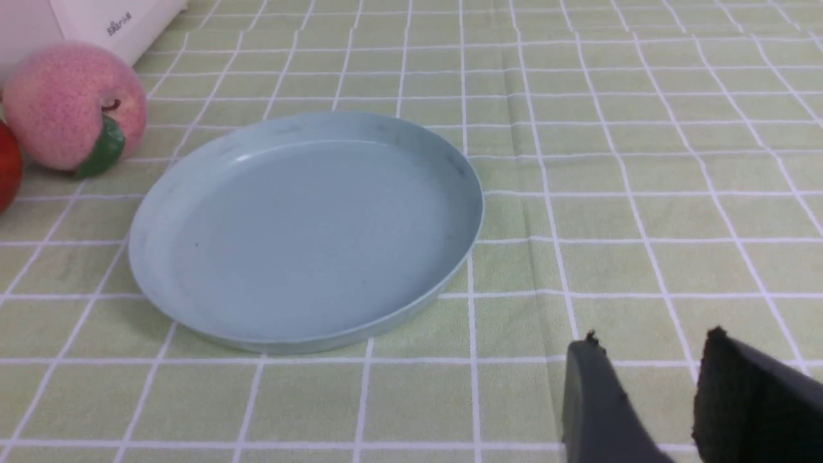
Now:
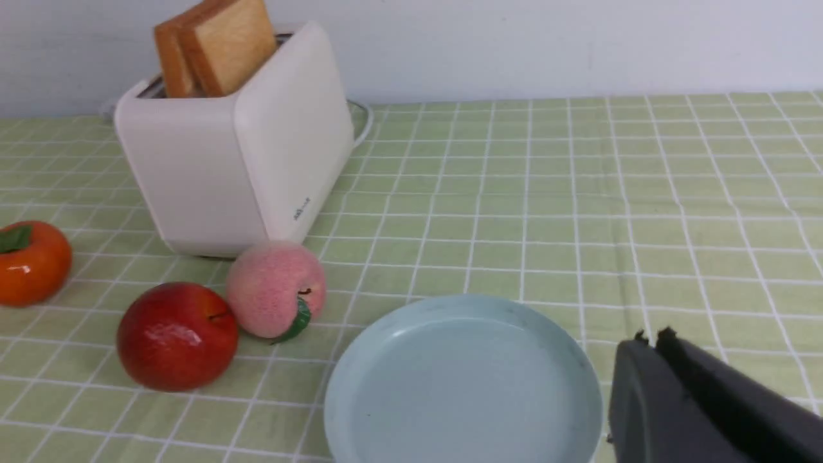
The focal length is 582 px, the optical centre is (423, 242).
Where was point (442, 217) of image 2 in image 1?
[306, 52]
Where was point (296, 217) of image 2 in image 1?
[110, 32]
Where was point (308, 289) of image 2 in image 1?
[118, 102]
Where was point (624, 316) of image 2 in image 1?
[511, 133]
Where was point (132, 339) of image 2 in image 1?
out of view
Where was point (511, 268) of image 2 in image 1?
[386, 96]
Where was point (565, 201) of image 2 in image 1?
[450, 34]
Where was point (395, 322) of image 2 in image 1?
[237, 145]
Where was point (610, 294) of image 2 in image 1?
[497, 115]
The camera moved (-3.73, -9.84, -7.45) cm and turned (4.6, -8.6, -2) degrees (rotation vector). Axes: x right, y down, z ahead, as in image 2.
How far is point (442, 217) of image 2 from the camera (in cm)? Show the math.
Same point in image 1: (306, 52)
Lens distortion: small
With the camera's turn undone = (306, 52) rotated by (-4.6, 8.6, 2) degrees = (402, 103)
Shift in y = 103 - 217 = -114 px
Pixels from centre = 103 - 242 = -139 px
Depth = (focal length * move down - pixels from centre * move ahead) / shift = (582 * (-9.84) - (-139) * (-7.45)) / (-114) = (-5726.88 - 1035.55) / (-114) = -6762.43 / (-114) = 59.3 cm
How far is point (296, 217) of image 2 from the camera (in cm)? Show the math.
Same point in image 1: (110, 32)
Lens distortion: small
With the camera's turn undone = (110, 32) rotated by (-4.6, 8.6, 2) degrees = (227, 87)
Shift in y = 87 - 217 = -130 px
Pixels from centre = 87 - 242 = -155 px
Depth = (focal length * move down - pixels from centre * move ahead) / shift = (582 * (-9.84) - (-155) * (-7.45)) / (-130) = (-5726.88 - 1154.75) / (-130) = -6881.63 / (-130) = 52.9 cm
